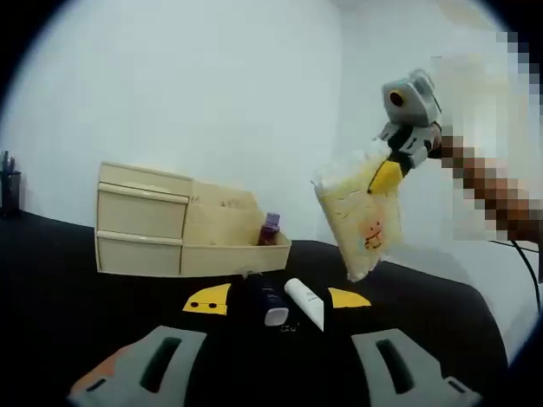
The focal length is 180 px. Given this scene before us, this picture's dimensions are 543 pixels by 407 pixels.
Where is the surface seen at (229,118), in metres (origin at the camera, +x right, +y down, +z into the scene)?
(-0.117, -0.235, 0.458)

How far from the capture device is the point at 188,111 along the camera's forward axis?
0.38 meters

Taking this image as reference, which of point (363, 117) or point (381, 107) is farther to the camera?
point (363, 117)

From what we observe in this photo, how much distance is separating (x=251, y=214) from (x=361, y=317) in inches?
15.46

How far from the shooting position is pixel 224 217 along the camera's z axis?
393 millimetres

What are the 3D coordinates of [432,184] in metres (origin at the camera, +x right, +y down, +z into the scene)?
(0.547, -0.066, 0.444)

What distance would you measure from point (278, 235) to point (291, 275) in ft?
0.30

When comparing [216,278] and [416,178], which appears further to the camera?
[416,178]

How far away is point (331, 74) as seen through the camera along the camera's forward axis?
696mm

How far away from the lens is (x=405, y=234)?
1.666ft

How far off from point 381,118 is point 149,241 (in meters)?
0.82

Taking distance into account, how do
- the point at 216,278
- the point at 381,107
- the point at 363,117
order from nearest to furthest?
the point at 216,278 < the point at 381,107 < the point at 363,117

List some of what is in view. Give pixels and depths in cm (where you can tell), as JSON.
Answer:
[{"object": "white tube", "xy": [304, 302], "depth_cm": 21.3}, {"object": "dark blue bottle", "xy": [266, 302], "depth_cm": 18.5}, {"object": "black table", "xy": [65, 283]}]

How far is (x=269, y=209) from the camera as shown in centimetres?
59.6

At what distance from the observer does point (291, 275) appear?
13.30 inches

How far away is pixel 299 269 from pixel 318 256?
0.511 ft

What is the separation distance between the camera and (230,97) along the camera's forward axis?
17.51 inches

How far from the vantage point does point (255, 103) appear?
1.635 ft
